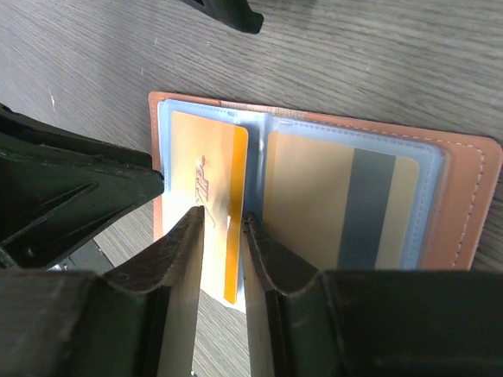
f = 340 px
Depth-wise, along the approach, the gold card at [207, 147] lies in front of the fingers by 0.031m.
The side-to-side move that centers the gripper on the tan leather at [473, 156] is 0.069m right.
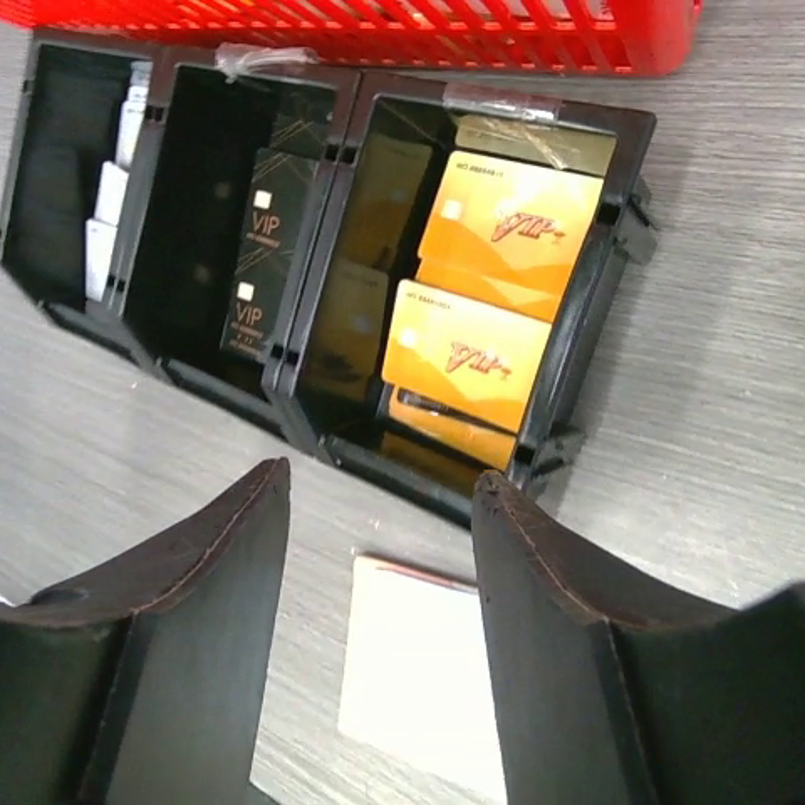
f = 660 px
Depth-wise, along the approach, the gold credit card at [463, 353] lies in front of the fingers by 0.138m.
The side-to-side move that centers the gripper on the gold credit card at [463, 353] is 0.037m right.
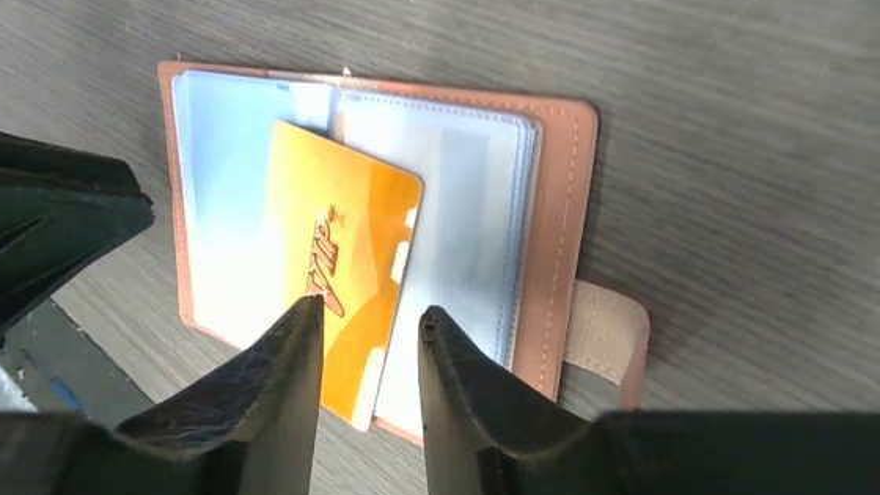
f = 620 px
Depth-wise, along the approach, the gold credit card lies in front of the fingers by 0.036m.
The side-to-side move that centers the gripper on the gold credit card is 0.008m left.
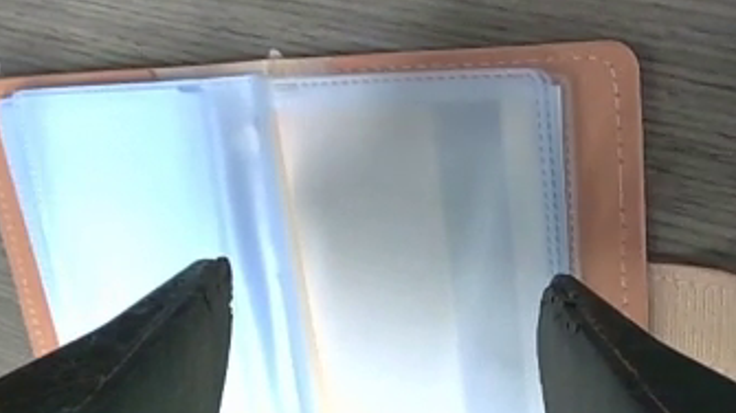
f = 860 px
Depth-wise, along the approach, the wallet at [396, 203] lies in front of the fingers by 0.024m.
The side-to-side move that centers the gripper on the wallet at [396, 203] is 0.003m right.
